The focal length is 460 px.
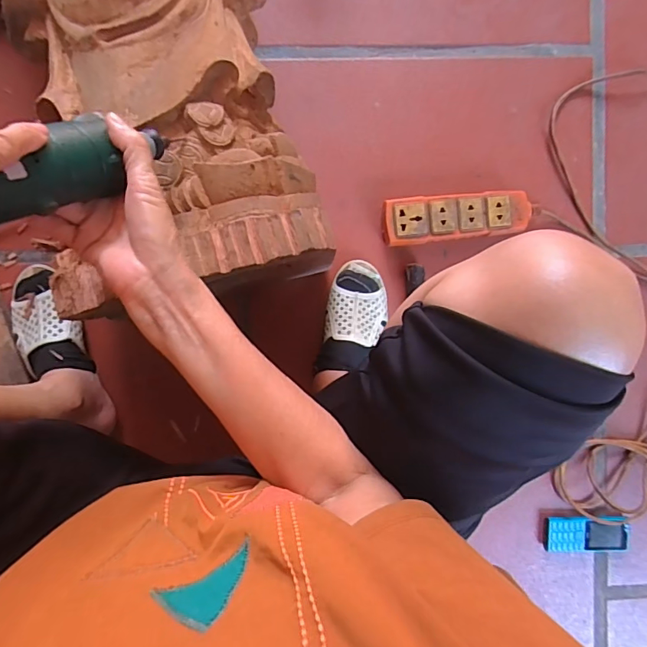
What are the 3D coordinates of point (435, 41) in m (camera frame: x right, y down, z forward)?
(0.160, -0.400, 0.647)

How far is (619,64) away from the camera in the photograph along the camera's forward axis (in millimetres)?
663

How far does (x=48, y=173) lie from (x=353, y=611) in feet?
1.004

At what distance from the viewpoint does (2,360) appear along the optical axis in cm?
60.2

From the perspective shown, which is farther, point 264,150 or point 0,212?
point 264,150

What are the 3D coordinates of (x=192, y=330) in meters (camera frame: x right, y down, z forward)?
(-0.097, 0.005, 0.336)

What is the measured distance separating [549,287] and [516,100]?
1.727 feet

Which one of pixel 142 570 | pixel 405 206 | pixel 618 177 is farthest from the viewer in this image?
pixel 618 177

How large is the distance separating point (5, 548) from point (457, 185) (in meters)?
0.640

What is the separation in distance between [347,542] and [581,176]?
63.8 centimetres

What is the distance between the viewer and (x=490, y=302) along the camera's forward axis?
262 mm

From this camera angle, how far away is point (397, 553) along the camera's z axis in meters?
0.252

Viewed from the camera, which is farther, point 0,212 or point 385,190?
point 385,190

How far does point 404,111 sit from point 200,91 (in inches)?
12.41

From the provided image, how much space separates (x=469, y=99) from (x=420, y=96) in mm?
69

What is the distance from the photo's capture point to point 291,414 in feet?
1.121

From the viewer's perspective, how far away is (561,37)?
25.71 inches

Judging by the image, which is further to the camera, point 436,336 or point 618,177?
point 618,177

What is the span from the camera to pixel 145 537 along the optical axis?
0.328 metres

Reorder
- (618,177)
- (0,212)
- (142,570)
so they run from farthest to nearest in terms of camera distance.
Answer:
1. (618,177)
2. (142,570)
3. (0,212)

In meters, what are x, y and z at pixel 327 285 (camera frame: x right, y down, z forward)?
(0.006, -0.053, 0.635)

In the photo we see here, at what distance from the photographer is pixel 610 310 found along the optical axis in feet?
0.773

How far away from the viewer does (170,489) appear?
377 millimetres
